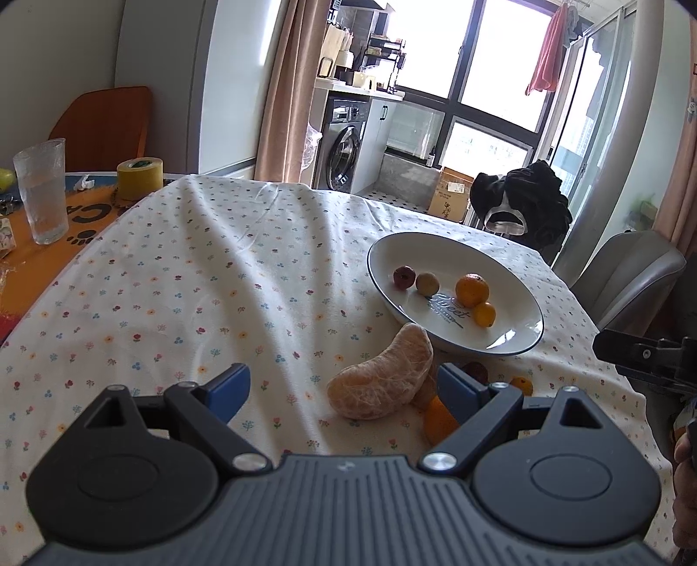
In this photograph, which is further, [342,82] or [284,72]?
[342,82]

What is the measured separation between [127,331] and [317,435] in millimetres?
179

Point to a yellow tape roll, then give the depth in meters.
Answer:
(139, 179), 0.408 meters

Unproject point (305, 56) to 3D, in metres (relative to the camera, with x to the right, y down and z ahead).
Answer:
(-0.154, -0.927, 1.034)

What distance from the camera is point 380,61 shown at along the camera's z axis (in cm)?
232.7

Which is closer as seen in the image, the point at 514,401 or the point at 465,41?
the point at 514,401

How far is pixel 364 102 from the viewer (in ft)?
6.074

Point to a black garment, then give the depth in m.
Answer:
[522, 200], 1.118 m

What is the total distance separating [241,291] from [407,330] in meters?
0.154

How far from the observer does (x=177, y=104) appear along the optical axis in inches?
31.54

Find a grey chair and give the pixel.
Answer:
[627, 270]

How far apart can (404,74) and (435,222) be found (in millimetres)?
2622

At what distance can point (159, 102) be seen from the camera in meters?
0.814

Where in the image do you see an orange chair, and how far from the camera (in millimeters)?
(104, 117), 755 millimeters

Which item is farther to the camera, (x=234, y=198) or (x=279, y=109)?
(x=279, y=109)

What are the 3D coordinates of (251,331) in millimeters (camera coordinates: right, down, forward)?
(-77, 34, 261)

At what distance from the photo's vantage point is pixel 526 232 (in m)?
1.138

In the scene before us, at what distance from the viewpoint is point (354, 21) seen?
7.081 feet

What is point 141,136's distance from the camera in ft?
2.552

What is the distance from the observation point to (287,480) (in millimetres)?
54

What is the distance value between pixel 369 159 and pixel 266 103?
1.528 metres

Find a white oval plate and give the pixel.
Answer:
(519,305)
